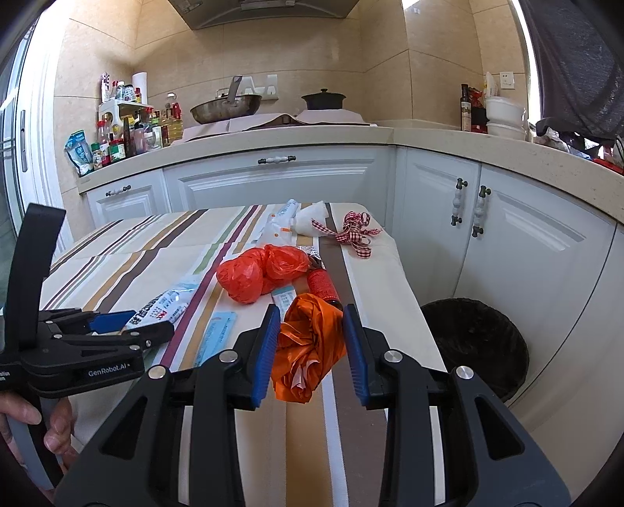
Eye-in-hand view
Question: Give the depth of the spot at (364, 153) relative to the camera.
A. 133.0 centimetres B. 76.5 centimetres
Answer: B

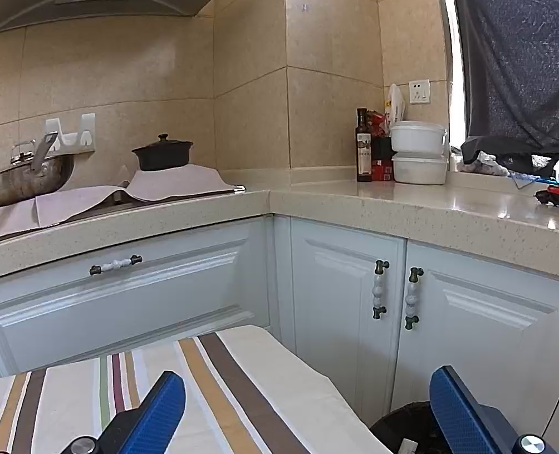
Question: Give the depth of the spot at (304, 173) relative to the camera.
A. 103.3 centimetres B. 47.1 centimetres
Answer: A

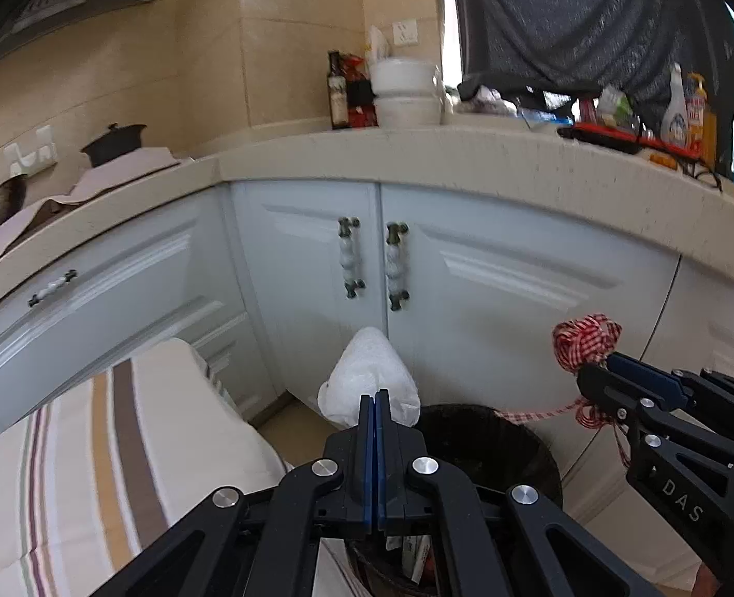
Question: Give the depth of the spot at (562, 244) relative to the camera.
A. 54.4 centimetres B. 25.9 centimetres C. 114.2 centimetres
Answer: B

